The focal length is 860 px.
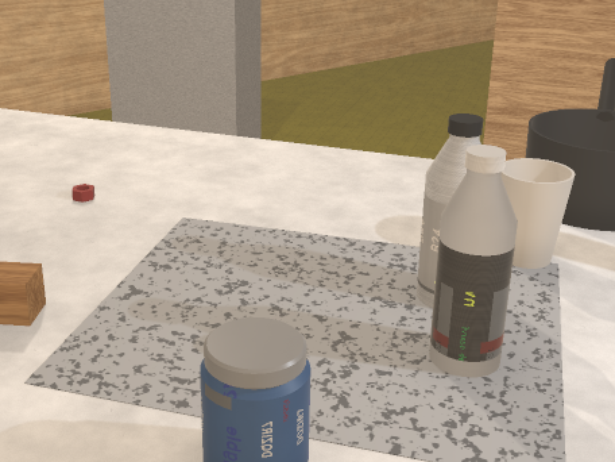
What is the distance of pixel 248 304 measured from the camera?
821 mm

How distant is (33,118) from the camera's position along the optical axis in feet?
4.458

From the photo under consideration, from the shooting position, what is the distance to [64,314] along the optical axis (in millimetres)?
797

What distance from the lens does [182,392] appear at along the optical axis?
689 mm

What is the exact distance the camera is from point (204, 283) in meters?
0.858

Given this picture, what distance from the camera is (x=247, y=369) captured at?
0.540 m

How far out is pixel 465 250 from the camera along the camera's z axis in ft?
2.219

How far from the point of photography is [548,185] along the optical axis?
2.806 feet

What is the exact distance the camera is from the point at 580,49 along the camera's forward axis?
2750mm
